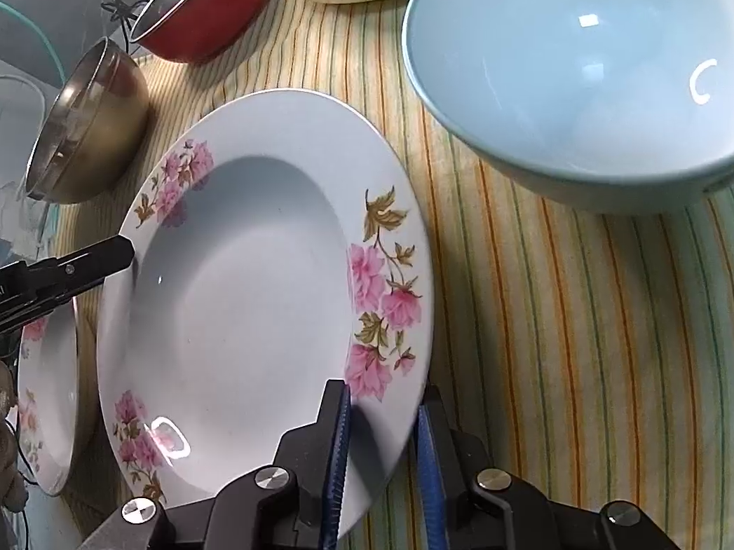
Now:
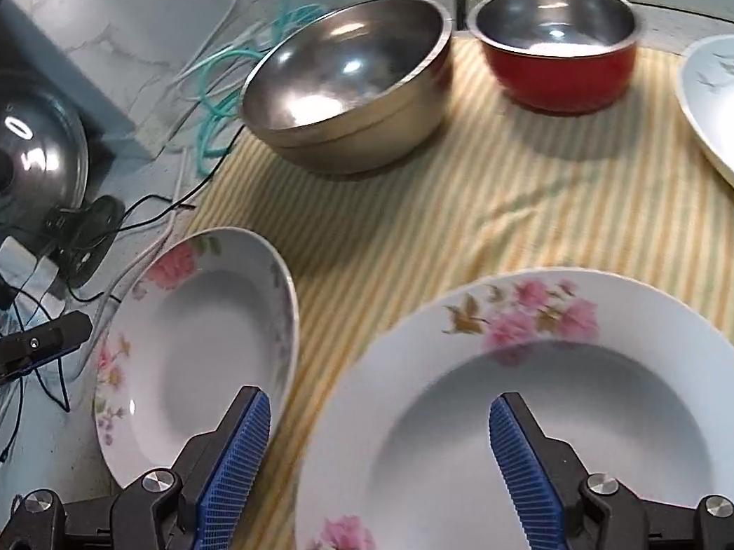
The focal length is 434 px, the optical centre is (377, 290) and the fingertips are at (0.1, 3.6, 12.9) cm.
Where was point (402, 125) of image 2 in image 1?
[107, 130]
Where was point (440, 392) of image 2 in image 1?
[148, 267]
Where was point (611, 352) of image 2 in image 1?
[225, 165]
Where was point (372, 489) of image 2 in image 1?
[128, 355]
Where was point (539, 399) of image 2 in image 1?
[209, 235]
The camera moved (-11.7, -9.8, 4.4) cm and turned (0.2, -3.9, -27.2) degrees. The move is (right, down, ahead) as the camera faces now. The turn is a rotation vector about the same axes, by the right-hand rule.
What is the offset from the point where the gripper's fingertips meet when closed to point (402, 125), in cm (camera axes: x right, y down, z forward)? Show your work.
Same point in image 1: (107, 130)
Lens distortion: too large to triangulate
Estimated depth ≈ 21.8 cm
Right of the camera ≈ 1.3 cm
Down from the camera ≈ -8.7 cm
Offset = (right, down, depth) − fingertips = (1.3, -8.7, 21.8) − (0.1, 3.6, 12.9) = (1.2, -12.3, 8.9) cm
Is that point where the fingertips would close? no
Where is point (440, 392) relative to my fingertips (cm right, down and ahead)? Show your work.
Same point in image 1: (148, 267)
Lens distortion: too large to triangulate
Estimated depth ≈ 17.3 cm
Right of the camera ≈ 2.6 cm
Down from the camera ≈ 4.2 cm
Offset = (right, down, depth) − fingertips = (2.6, 4.2, 17.3) − (0.1, 3.6, 12.9) = (2.5, 0.6, 4.4) cm
Is that point where the fingertips would close? no
